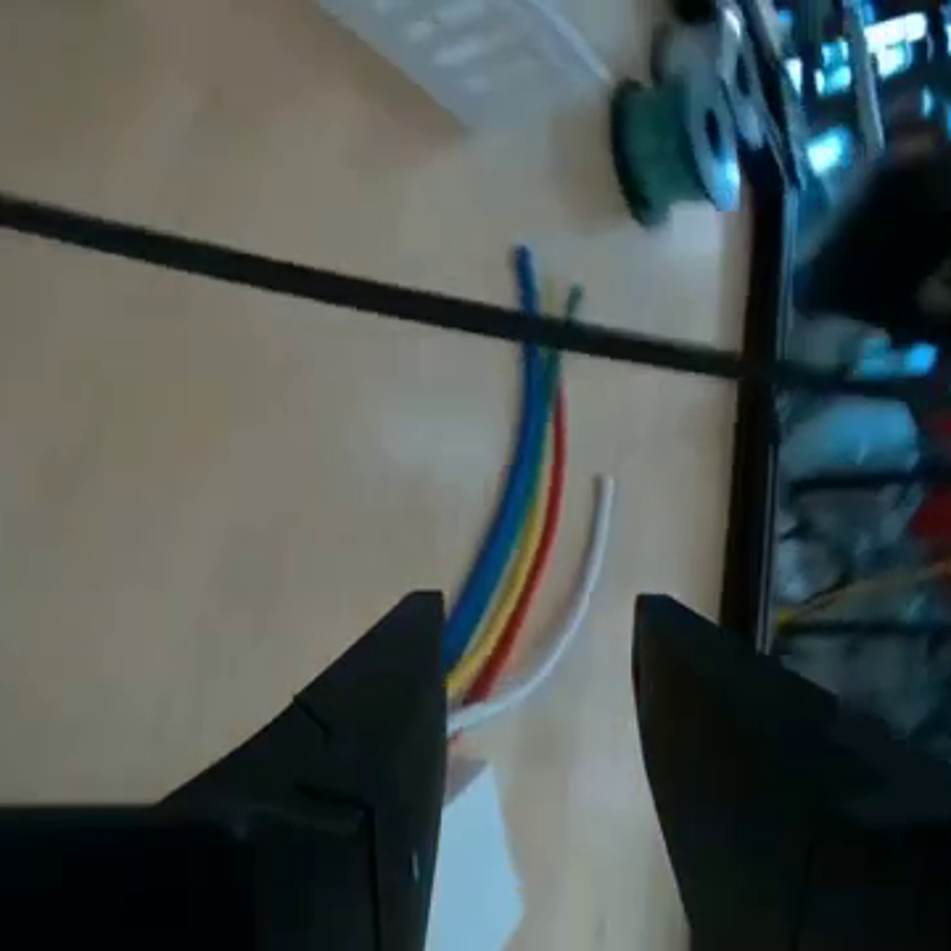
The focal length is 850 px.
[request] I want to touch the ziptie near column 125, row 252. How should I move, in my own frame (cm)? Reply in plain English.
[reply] The fingertips need to go 7.2 cm left, 4.0 cm up and 6.8 cm forward.
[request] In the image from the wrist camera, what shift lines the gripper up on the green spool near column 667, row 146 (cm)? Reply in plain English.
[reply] That's 8.1 cm right and 6.1 cm up.
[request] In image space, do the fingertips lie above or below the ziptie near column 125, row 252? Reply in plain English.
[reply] In the image, the fingertips are below the ziptie near column 125, row 252.
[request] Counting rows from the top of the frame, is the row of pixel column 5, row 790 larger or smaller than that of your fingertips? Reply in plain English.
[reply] The row number is larger for pixel column 5, row 790.
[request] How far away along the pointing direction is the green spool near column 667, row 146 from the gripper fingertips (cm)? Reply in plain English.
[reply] Approximately 29.5 cm.
